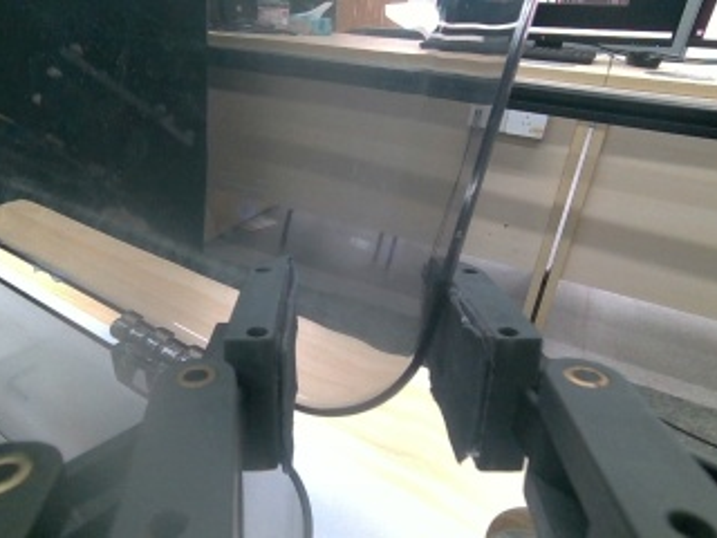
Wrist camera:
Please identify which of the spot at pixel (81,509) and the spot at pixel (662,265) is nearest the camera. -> spot at pixel (81,509)
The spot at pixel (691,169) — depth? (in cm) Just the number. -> 106.1
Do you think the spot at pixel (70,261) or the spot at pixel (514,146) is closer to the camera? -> spot at pixel (70,261)
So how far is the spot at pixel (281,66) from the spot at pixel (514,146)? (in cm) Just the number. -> 115.3
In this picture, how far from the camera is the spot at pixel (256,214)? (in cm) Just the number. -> 11.9
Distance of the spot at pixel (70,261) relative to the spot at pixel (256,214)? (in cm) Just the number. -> 8.6
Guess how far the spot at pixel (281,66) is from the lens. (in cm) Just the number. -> 11.3
